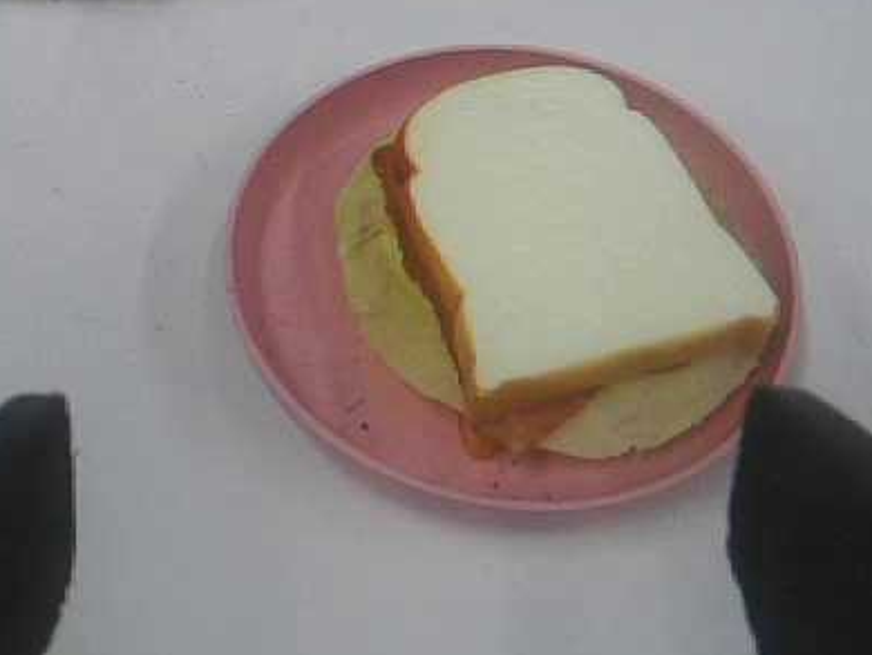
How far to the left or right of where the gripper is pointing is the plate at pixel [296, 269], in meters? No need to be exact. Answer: 0.04 m to the left
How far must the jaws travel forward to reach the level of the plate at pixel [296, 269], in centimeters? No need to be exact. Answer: 28 cm
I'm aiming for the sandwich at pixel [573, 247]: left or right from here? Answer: right
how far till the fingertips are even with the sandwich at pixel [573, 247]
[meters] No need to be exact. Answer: 0.24 m
